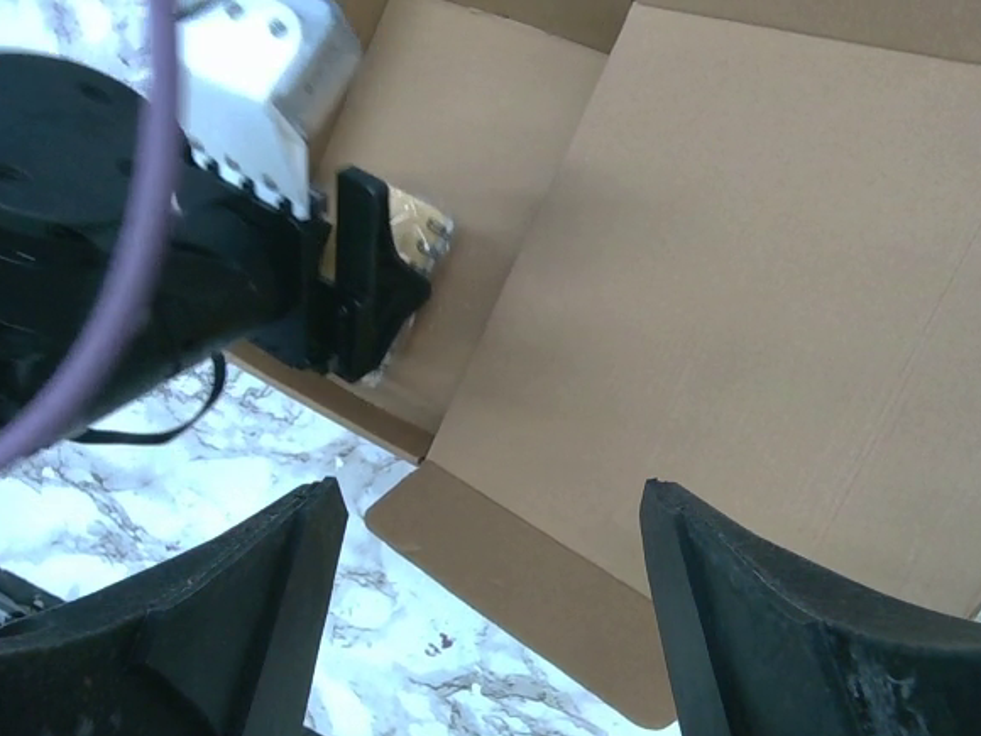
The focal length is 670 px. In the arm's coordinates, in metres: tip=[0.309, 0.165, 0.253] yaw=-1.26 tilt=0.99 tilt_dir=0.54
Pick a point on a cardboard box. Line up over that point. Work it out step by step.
Cardboard box: at (748, 274)
Spot straight below the gripper: (616, 480)
Error right in the image ≈ 0.060 m
Error up in the image ≈ 0.088 m
Image right, in the arm's axes = (cos(yaw), sin(yaw)) = (cos(-1.26), sin(-1.26)) = (0.306, -0.952)
Image up, in the arm's axes = (-sin(yaw), cos(yaw)) = (0.952, 0.306)
Move = error right · image right + error up · image up = 0.060 · (0.306, -0.952) + 0.088 · (0.952, 0.306) = (0.102, -0.030) m
New position = tip + move = (0.309, 0.165) + (0.102, -0.030) = (0.411, 0.135) m
Length of the move = √(0.102² + (-0.030)²) = 0.106 m
Lined up already (within 0.02 m)? 0.106 ≥ 0.02, so no
